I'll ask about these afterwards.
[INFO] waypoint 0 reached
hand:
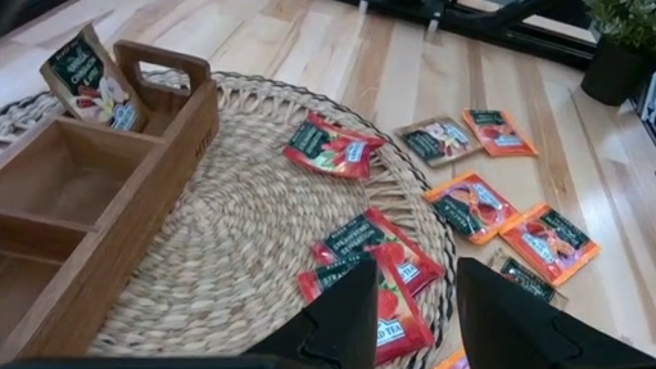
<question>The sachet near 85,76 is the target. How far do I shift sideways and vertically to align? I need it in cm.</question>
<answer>left 20.7 centimeters / up 4.4 centimeters</answer>
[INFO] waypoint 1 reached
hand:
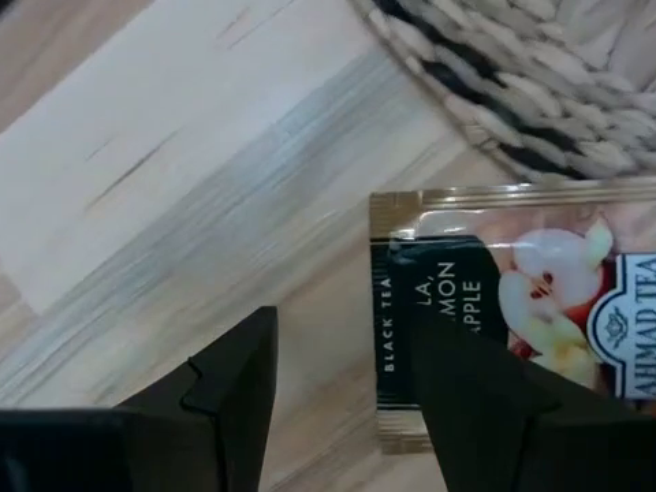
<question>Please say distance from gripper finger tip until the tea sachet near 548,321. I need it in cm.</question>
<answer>around 4.7 centimeters</answer>
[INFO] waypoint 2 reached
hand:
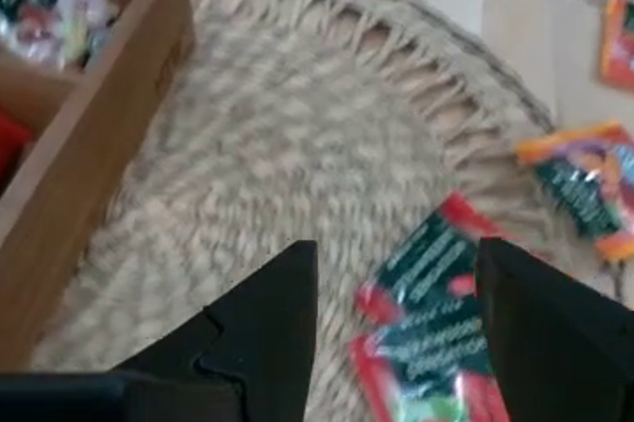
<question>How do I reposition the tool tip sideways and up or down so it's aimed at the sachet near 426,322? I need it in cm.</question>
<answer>right 1.8 centimeters / down 7.0 centimeters</answer>
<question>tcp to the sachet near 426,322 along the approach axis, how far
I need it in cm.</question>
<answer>around 8.3 centimeters</answer>
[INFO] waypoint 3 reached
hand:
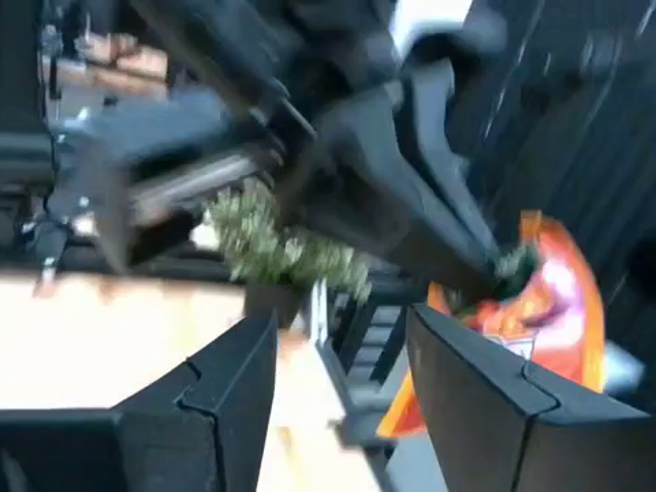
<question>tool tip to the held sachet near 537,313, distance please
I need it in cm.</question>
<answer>around 5.7 centimeters</answer>
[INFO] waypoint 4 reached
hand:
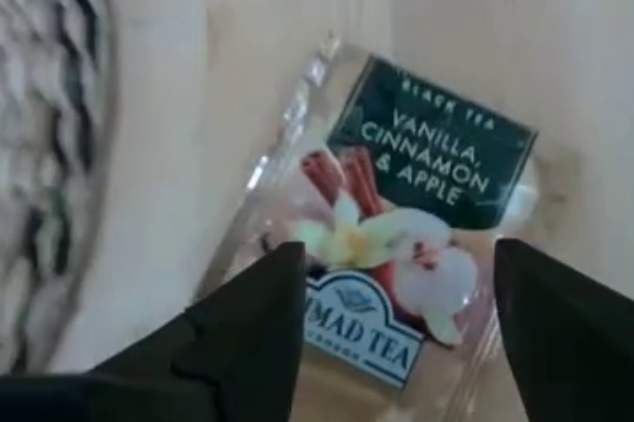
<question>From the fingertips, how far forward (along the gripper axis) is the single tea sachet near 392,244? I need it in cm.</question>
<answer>around 1.8 centimeters</answer>
